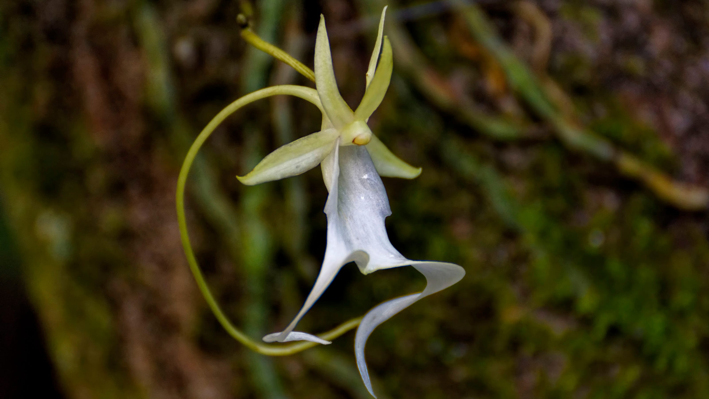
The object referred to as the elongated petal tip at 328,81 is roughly 0.022 metres long.
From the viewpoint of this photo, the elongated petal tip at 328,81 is 0.111 metres away.
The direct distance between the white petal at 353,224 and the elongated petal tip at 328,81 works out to 0.028 metres.
